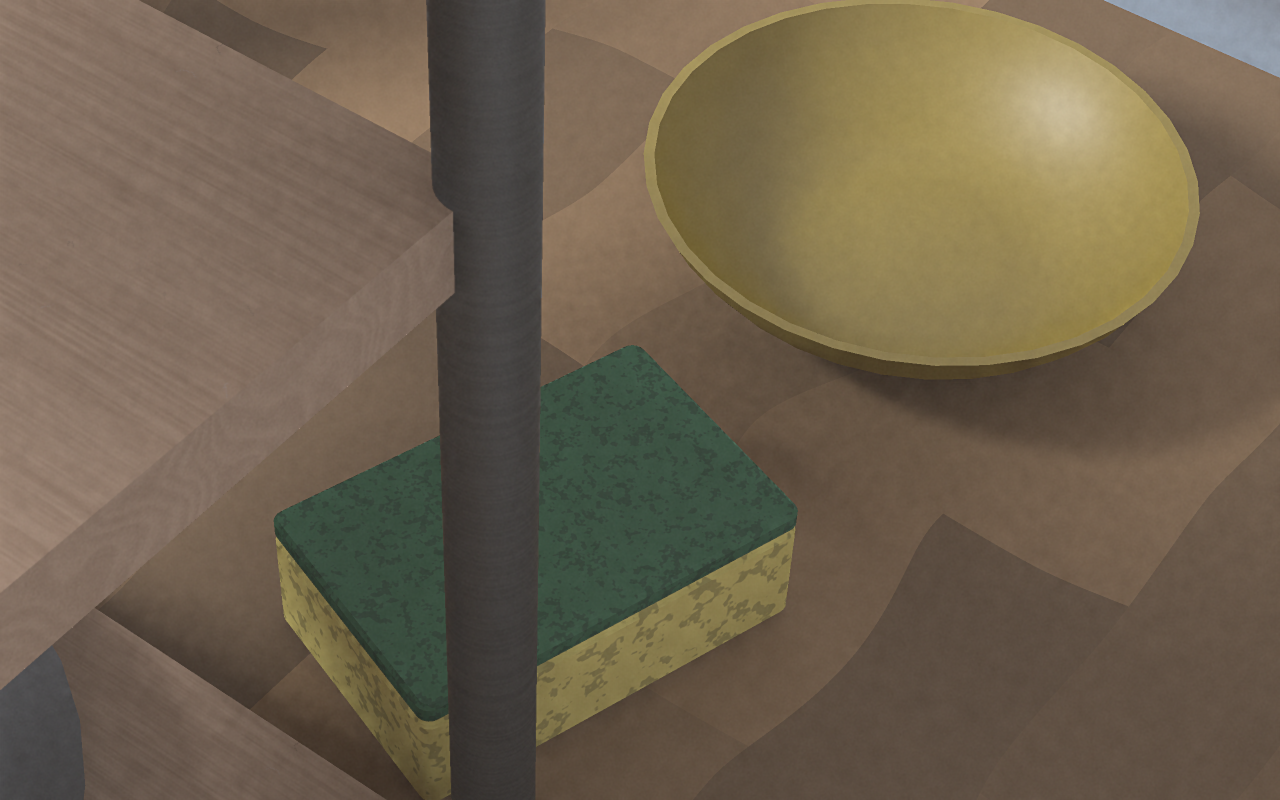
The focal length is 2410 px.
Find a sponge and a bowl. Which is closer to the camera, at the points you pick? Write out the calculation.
Sponge: at (612, 561), depth: about 56.9 cm
Bowl: at (920, 186), depth: about 71.8 cm
Comparison: 56.9 < 71.8
Closer: sponge
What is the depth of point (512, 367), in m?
0.41
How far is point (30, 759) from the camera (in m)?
0.53
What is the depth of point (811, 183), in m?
0.72
